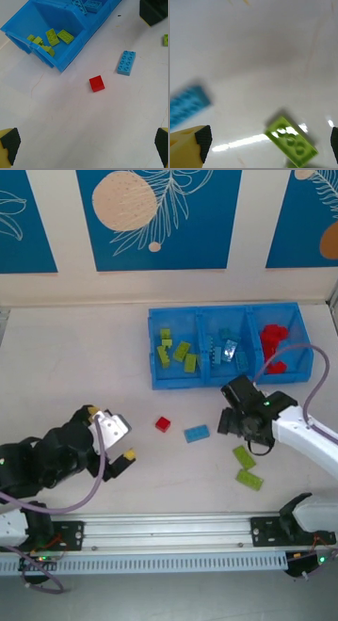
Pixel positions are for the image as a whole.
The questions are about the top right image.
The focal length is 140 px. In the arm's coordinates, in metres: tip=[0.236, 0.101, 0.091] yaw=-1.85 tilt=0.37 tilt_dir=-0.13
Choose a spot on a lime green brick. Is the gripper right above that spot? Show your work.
Lime green brick: at (291, 141)
Where the gripper would land: (274, 104)
Offset right in the image ≈ 0.021 m
Offset up in the image ≈ -0.044 m
Image right, in the arm's axes = (cos(yaw), sin(yaw)) = (cos(-1.85), sin(-1.85)) = (-0.276, -0.961)
Image up, in the arm's axes = (-sin(yaw), cos(yaw)) = (0.961, -0.276)
Move = offset right · image right + offset up · image up = 0.021 · (-0.276, -0.961) + (-0.044) · (0.961, -0.276) = (-0.048, -0.008) m
New position = tip + move = (0.236, 0.101) + (-0.048, -0.008) = (0.188, 0.093) m
Distance to move = √((-0.048)² + (-0.008)²) = 0.049 m
Lined up (within 0.02 m)? 0.049 ≥ 0.02, so no
